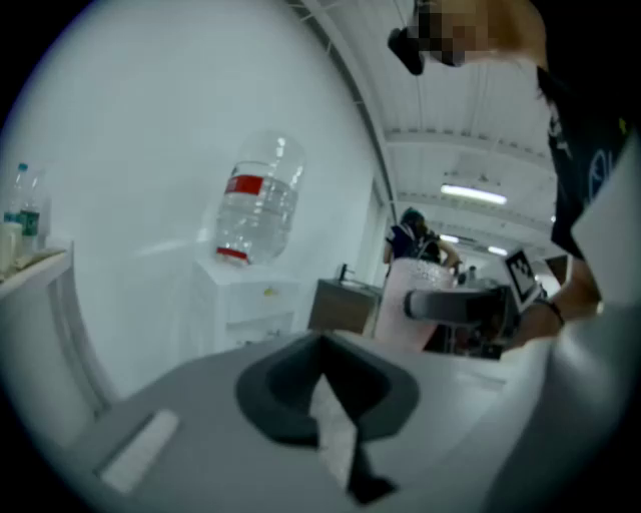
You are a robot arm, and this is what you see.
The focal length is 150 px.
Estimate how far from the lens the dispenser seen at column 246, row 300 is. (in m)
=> 0.365
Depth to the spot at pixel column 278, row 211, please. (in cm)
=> 44.8
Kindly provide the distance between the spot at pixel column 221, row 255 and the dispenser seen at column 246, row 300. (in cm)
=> 16.6
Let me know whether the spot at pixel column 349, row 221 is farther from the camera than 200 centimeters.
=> no
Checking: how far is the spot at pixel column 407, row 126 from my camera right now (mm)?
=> 1547
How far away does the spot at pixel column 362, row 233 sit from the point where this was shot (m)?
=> 2.123
